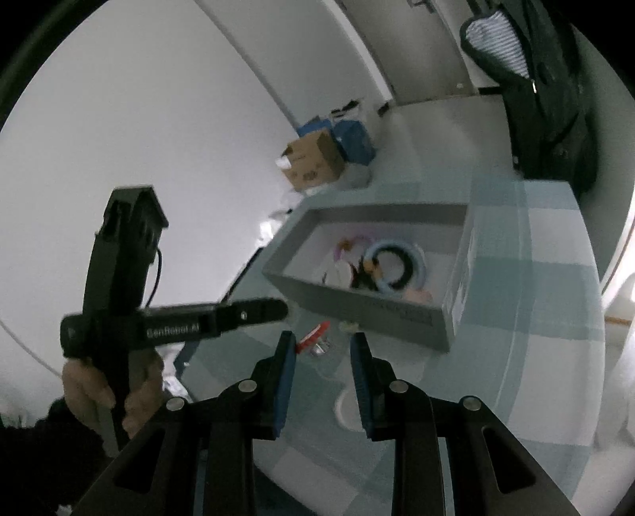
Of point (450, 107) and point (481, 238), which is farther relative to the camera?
point (450, 107)

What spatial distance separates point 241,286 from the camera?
35.9 cm

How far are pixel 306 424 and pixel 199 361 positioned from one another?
0.656ft

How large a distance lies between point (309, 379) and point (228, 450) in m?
0.167

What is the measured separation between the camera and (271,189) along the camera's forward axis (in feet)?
3.954

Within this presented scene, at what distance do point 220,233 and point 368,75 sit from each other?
2074 millimetres

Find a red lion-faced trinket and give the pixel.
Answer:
[314,337]

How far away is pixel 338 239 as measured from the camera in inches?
11.45

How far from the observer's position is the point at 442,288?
194 millimetres

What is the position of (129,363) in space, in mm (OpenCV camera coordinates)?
(-133, 60, 121)

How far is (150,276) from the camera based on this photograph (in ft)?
2.716

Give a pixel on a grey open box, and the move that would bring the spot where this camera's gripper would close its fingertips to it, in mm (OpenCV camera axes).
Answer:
(357, 302), offset (23, -18, 42)

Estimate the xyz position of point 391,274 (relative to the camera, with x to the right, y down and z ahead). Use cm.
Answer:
(6.6, -0.1, 23.4)

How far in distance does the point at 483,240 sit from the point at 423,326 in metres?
0.126

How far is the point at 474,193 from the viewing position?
0.246m

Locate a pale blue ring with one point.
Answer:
(421, 270)

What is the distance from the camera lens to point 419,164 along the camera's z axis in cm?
111.6

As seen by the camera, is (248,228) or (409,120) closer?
(248,228)

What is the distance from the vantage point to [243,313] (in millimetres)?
168

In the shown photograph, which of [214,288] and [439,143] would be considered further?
[439,143]
